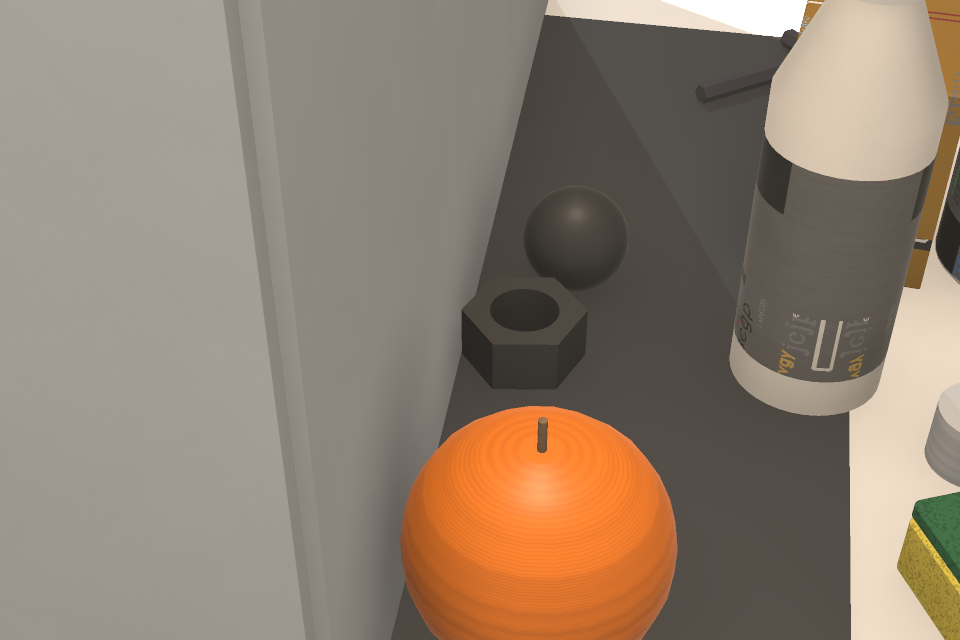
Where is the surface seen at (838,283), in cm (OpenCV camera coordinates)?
(11.3, -1.1, 41.0)

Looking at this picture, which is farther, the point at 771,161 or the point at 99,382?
the point at 771,161

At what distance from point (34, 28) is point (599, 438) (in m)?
0.189

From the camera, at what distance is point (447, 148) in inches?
15.53

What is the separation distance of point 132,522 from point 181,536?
0.034 ft

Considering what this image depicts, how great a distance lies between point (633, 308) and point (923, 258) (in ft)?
0.364

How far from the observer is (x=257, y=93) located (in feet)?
0.674

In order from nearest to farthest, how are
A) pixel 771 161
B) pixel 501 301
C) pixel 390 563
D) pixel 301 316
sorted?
1. pixel 301 316
2. pixel 390 563
3. pixel 771 161
4. pixel 501 301

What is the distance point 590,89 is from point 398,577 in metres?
0.323

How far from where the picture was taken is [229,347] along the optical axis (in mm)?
231

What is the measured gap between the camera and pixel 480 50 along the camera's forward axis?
45.0 centimetres

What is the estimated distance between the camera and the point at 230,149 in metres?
0.205

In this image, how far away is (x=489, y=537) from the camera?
32.1 cm

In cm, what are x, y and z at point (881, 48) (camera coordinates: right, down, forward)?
(11.4, -7.7, 37.1)

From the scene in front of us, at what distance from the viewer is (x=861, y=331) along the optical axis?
1.390 ft

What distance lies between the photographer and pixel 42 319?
0.233 metres

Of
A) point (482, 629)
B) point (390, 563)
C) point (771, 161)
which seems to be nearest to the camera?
point (482, 629)

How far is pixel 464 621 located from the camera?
1.071 feet

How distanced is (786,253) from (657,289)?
9.4 centimetres

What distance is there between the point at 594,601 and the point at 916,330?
221 mm

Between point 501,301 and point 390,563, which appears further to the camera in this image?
point 501,301

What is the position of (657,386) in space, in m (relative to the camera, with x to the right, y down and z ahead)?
(0.062, 0.023, 0.457)

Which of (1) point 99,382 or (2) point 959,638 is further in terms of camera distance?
(2) point 959,638
